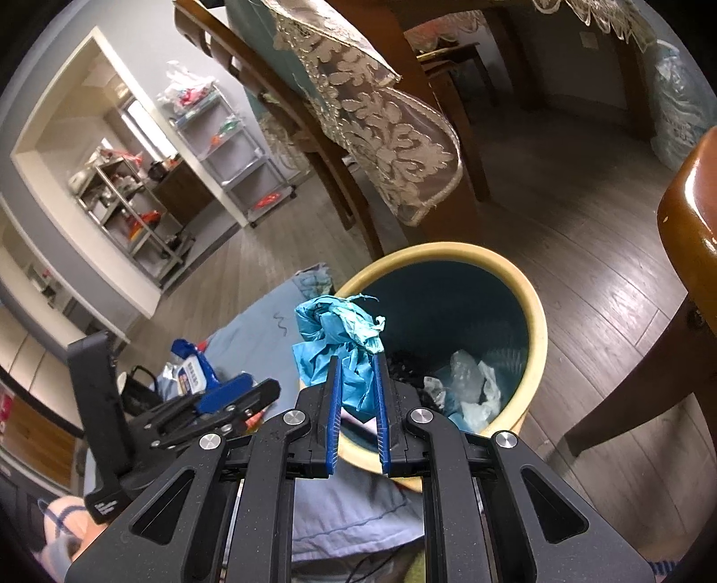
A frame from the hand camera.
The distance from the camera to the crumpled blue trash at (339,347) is 0.138 m.
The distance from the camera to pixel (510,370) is 0.359 m.
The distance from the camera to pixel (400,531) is 0.186 m.
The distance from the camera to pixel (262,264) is 1.185 m.
